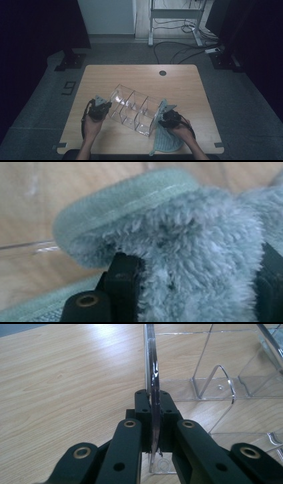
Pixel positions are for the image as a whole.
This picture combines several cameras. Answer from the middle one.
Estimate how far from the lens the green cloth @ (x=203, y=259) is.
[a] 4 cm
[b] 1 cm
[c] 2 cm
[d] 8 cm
d
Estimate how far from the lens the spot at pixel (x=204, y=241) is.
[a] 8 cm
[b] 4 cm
a
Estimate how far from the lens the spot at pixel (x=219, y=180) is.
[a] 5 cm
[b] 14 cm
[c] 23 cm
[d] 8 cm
b
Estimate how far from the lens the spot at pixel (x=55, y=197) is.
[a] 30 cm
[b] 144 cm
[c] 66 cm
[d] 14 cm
d
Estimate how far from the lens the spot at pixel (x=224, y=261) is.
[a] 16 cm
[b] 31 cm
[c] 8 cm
c
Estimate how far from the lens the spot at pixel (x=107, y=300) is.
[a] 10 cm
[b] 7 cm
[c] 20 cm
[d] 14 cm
b
